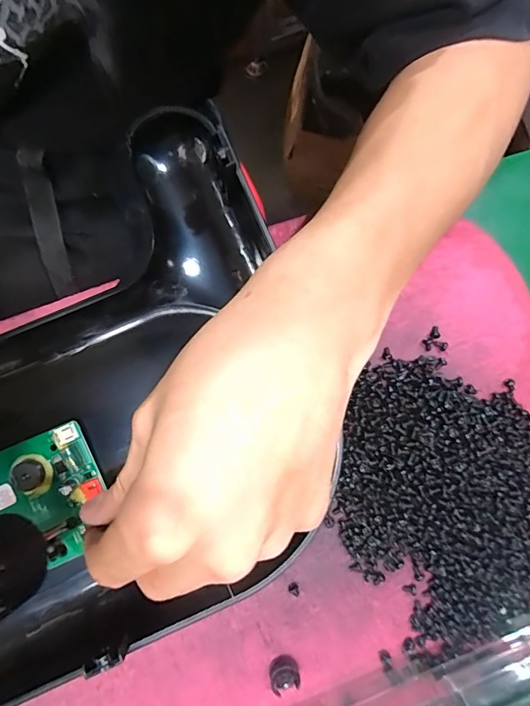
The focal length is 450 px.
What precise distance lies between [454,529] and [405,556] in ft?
0.09

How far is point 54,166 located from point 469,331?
1.140ft

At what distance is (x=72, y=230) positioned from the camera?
0.41 meters

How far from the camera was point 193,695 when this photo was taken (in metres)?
0.22

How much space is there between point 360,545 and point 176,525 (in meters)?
0.13

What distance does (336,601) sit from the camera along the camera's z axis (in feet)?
0.74

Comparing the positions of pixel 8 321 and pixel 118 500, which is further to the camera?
pixel 8 321

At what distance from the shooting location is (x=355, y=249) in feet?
0.52

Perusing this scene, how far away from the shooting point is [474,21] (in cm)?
21.0

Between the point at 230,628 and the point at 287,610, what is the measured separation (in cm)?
3.0

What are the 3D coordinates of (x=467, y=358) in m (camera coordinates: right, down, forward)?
(0.104, 0.003, 0.230)

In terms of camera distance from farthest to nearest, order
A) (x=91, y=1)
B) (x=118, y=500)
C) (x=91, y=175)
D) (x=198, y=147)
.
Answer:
(x=91, y=175) > (x=91, y=1) > (x=198, y=147) > (x=118, y=500)

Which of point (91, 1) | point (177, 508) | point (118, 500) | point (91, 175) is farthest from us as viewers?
point (91, 175)

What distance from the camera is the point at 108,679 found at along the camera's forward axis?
21.9 cm

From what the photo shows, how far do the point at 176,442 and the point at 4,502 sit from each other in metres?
0.13

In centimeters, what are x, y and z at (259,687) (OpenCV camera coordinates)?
(-0.3, 16.5, 22.2)

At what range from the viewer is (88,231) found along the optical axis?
0.41m

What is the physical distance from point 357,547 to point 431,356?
103mm

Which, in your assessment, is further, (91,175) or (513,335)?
(91,175)

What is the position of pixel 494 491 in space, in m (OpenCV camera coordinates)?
(0.110, 0.066, 0.215)

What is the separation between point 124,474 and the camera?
0.18m

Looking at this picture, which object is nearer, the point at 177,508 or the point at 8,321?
the point at 177,508

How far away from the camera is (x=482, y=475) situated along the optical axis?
0.22 metres
